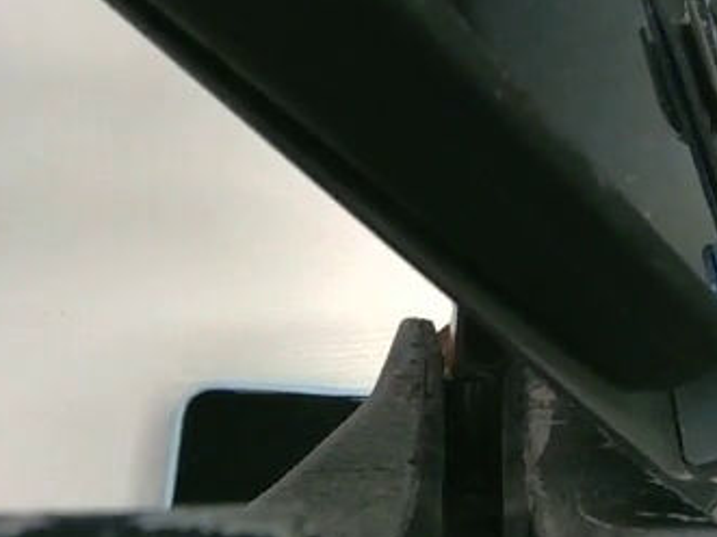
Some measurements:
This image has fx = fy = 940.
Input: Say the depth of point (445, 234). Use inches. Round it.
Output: 3
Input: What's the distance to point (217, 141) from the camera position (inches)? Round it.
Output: 17
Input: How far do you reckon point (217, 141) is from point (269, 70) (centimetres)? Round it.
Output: 37
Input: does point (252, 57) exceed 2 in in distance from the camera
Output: Yes
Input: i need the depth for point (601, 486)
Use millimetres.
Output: 82
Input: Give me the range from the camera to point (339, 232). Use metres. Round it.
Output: 0.42
